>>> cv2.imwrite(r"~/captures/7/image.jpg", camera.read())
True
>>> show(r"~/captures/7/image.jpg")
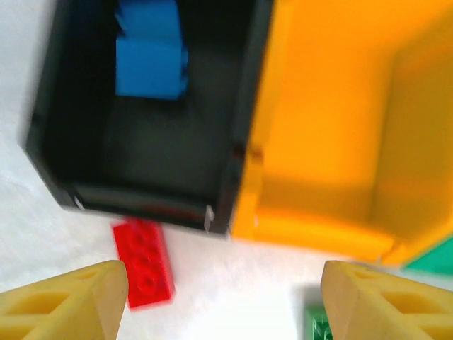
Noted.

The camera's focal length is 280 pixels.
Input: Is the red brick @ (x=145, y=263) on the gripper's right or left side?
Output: left
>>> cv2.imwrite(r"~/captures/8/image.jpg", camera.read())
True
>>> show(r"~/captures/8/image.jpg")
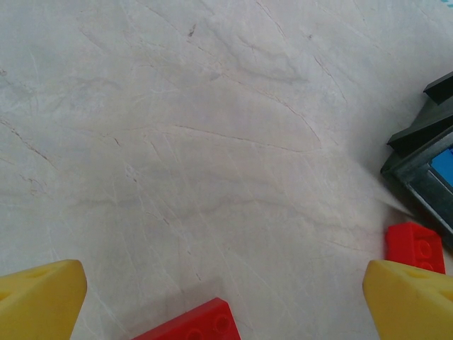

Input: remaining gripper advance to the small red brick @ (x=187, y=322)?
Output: 2.7 centimetres
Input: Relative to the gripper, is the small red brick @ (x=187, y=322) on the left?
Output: yep
